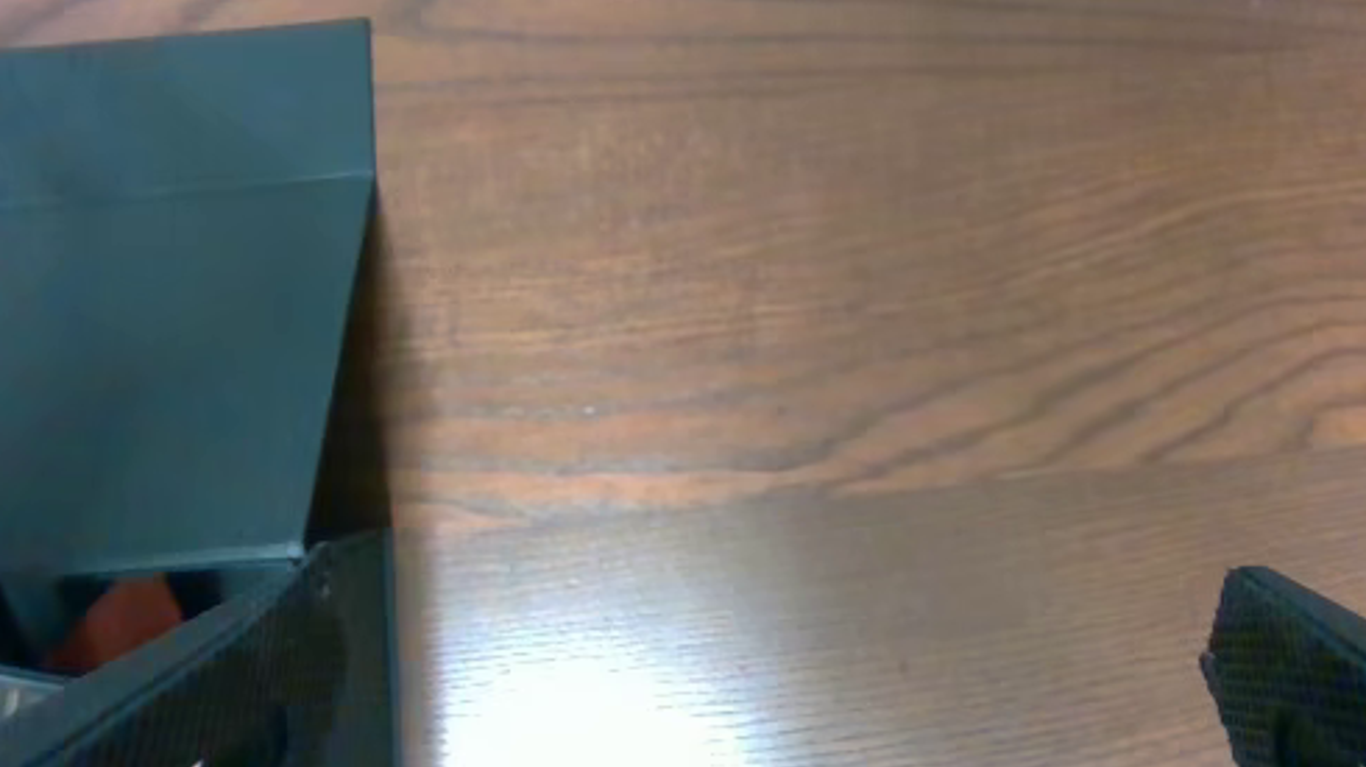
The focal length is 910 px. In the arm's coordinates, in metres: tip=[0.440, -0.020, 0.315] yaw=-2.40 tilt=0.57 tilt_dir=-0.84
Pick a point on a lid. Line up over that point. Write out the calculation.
Lid: pixel (118, 338)
Spot straight below the gripper: (767, 485)
Error right in the image ~ -0.280 m
Error up in the image ~ 0.061 m
Image right, in the arm's axes = (cos(yaw), sin(yaw)) = (cos(-2.40), sin(-2.40)) = (-0.737, -0.675)
Image up, in the arm's axes = (-sin(yaw), cos(yaw)) = (0.675, -0.737)
Move = error right * image right + error up * image up = -0.280 * (-0.737, -0.675) + 0.061 * (0.675, -0.737) = (0.248, 0.144) m
New position = tip + move = (0.440, -0.020) + (0.248, 0.144) = (0.688, 0.124) m
Length of the move = sqrt(0.248**2 + 0.144**2) = 0.287 m
Already lined up (within 0.02 m)? 0.287 >= 0.02, so no
